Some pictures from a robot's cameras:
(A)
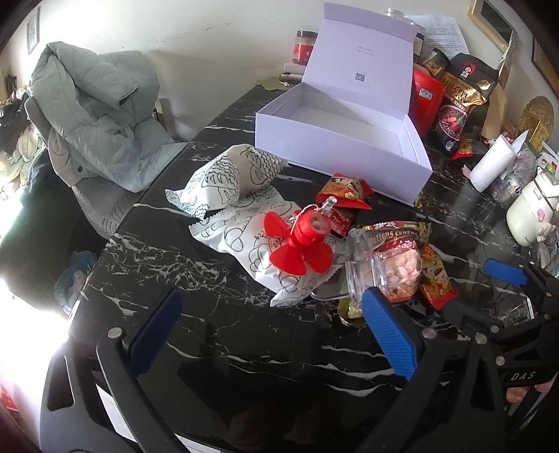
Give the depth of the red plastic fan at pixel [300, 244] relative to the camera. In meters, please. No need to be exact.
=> The camera is 0.13 meters from the red plastic fan at pixel [300, 244].
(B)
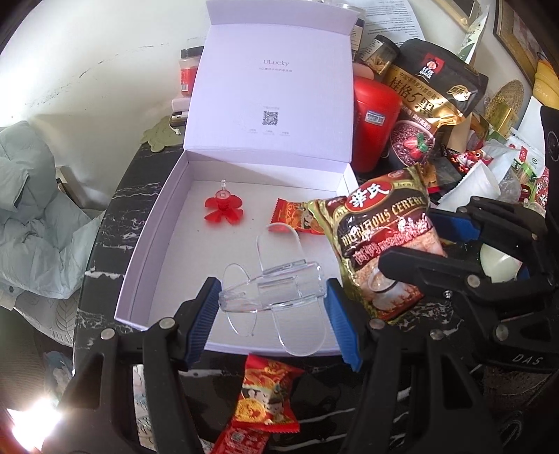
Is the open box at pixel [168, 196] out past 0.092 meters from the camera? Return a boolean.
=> True
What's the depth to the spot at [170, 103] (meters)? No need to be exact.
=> It's roughly 0.41 meters from the lens.
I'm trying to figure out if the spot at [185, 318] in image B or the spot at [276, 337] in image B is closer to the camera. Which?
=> The spot at [185, 318] in image B is closest.
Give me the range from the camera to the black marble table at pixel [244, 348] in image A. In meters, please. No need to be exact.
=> I'd say 0.13 meters.
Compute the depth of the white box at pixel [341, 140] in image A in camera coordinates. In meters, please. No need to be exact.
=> Close to 0.22 meters.
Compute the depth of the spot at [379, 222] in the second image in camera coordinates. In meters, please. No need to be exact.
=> The depth is 0.09 meters.
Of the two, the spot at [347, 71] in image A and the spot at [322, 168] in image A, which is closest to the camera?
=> The spot at [322, 168] in image A is nearer.
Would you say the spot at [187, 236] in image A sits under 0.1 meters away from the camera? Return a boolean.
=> False
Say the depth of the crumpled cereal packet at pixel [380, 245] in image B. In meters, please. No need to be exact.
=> I'd estimate 0.09 meters.
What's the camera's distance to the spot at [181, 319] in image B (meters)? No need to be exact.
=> Roughly 0.08 meters.
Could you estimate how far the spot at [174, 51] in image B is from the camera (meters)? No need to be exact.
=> Around 0.31 meters.
